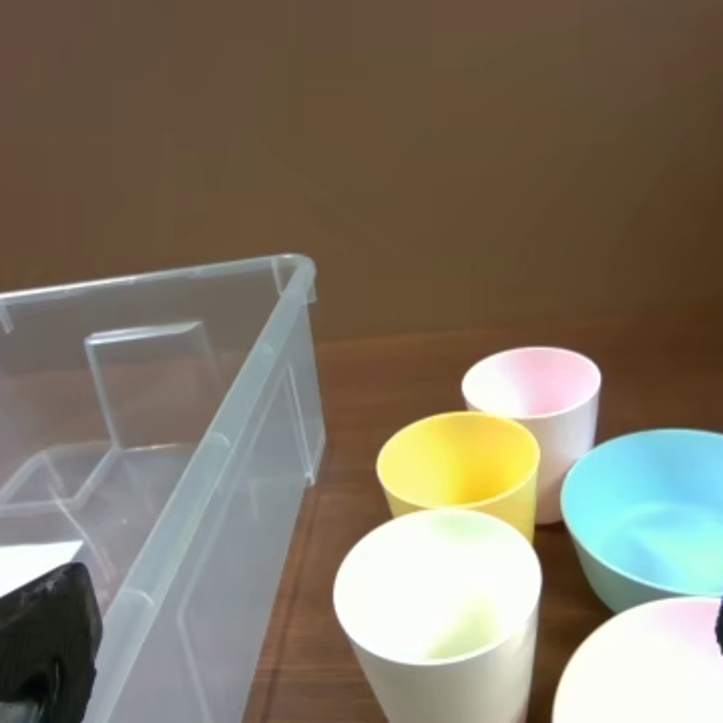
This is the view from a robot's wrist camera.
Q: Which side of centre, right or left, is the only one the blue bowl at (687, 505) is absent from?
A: left
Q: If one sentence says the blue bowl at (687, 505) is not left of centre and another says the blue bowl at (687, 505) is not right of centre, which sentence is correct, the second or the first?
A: the first
